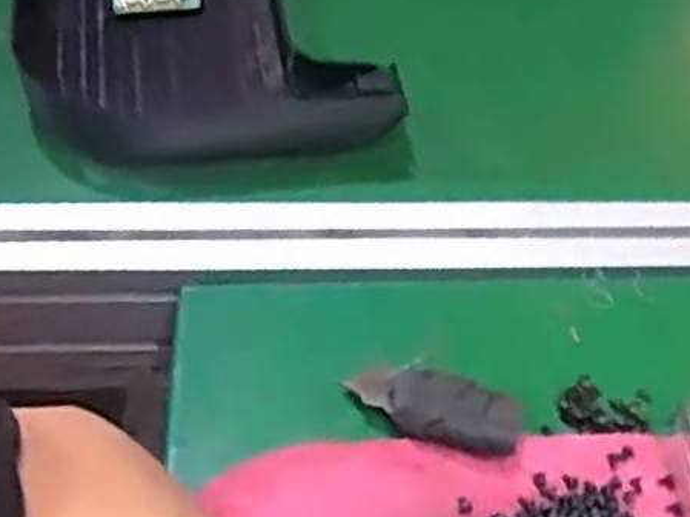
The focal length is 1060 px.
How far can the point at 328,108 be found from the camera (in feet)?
1.698

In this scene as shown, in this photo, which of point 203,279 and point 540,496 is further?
point 203,279

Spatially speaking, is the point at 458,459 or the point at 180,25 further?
the point at 180,25

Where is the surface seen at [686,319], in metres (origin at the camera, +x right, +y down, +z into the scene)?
(0.151, 0.027, 0.470)

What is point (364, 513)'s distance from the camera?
40.6 centimetres

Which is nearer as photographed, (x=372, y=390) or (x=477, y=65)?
(x=372, y=390)

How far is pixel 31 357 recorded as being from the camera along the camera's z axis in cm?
53.1

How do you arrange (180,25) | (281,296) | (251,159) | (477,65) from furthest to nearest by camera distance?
1. (477,65)
2. (180,25)
3. (251,159)
4. (281,296)

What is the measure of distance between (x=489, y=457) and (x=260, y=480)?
0.293 feet

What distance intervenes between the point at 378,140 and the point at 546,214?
91mm

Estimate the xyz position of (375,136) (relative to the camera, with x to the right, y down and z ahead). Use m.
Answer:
(0.015, -0.061, 0.530)

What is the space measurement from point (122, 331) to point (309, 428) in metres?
0.126

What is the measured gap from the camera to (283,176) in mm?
523

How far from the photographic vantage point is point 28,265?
483mm

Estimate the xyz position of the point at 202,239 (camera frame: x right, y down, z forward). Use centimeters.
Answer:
(-6.7, -0.9, 50.0)

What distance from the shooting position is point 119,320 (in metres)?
0.513

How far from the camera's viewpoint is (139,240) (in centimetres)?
49.6

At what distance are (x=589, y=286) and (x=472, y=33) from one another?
750 mm

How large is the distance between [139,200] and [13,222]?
6.0cm

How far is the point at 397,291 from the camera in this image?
1.565 feet

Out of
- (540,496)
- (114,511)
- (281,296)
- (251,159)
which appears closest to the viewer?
(114,511)

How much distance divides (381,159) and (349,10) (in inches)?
25.68

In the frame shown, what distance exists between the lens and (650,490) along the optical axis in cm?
41.6
